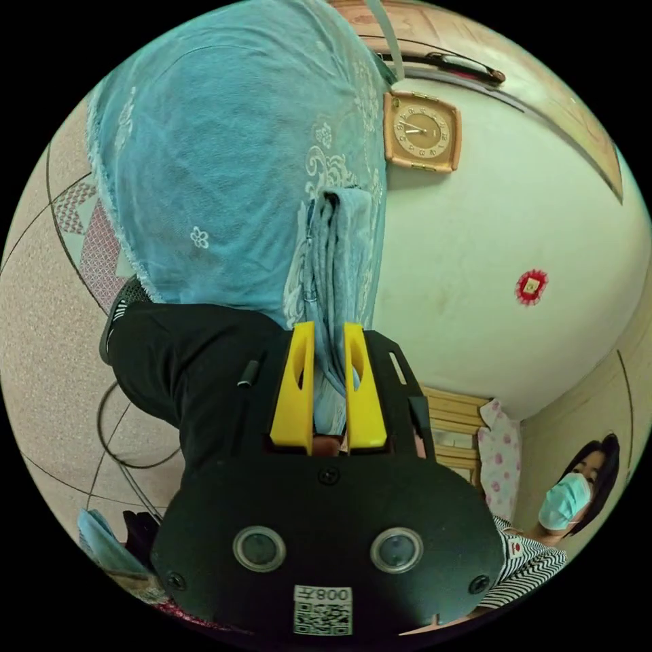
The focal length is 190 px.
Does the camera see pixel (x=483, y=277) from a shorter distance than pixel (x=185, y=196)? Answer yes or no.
no
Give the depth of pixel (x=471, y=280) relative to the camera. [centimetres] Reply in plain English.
Roughly 124.2 centimetres from the viewpoint.
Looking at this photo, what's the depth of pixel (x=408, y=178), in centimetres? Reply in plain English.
The camera is 92.8 centimetres from pixel (x=408, y=178).
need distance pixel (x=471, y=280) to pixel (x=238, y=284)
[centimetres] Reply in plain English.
About 164.6 centimetres, straight-line.
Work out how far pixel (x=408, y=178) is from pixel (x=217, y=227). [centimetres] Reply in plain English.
roughly 131.1 centimetres
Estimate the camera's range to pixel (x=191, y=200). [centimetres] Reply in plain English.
Pixel (x=191, y=200) sits about 14.2 centimetres away.
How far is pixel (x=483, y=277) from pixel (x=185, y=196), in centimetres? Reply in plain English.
About 174.4 centimetres, straight-line.
